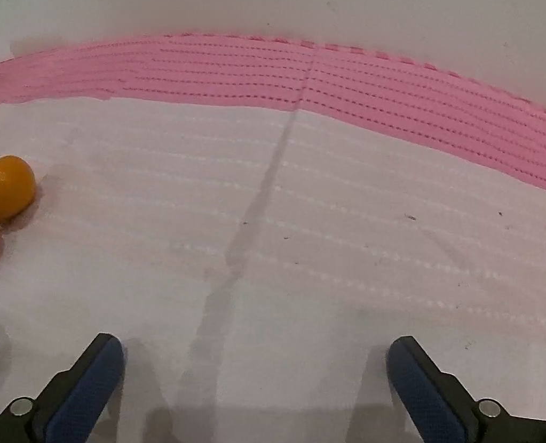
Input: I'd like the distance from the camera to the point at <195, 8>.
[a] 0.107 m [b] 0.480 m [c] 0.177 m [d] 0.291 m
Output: d
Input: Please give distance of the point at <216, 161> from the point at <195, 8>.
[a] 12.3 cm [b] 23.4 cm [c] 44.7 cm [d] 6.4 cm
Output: b
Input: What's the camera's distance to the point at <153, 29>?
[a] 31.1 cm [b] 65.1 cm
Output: a
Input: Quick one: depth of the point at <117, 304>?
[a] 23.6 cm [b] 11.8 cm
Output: b
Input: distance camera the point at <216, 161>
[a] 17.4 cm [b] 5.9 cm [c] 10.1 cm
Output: a
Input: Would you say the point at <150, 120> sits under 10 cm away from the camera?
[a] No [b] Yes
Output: a
